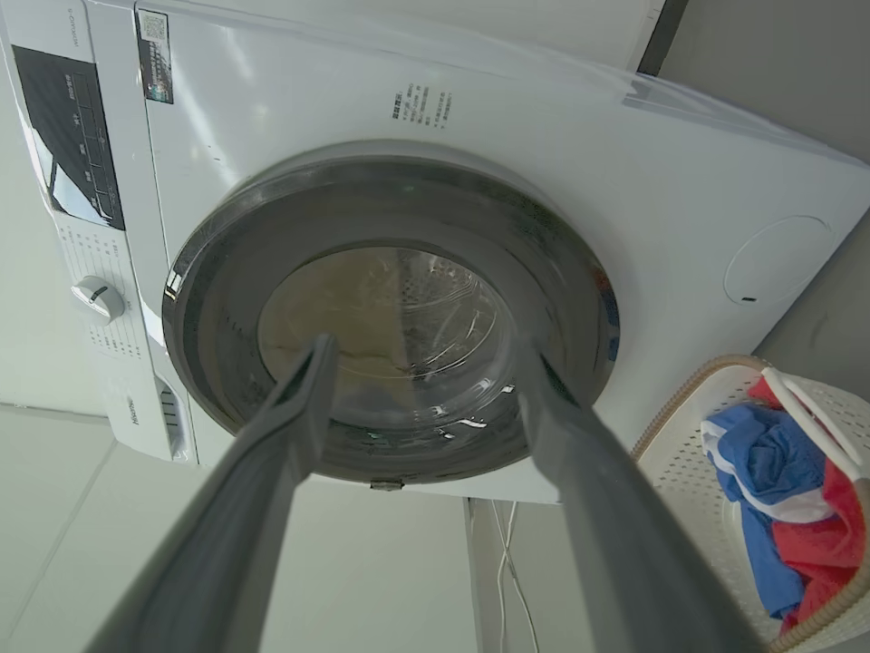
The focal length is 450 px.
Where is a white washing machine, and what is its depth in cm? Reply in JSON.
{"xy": [439, 193], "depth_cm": 35.8}
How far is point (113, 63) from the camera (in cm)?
35.0
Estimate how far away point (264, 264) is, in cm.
42.2
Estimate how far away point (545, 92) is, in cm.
36.4
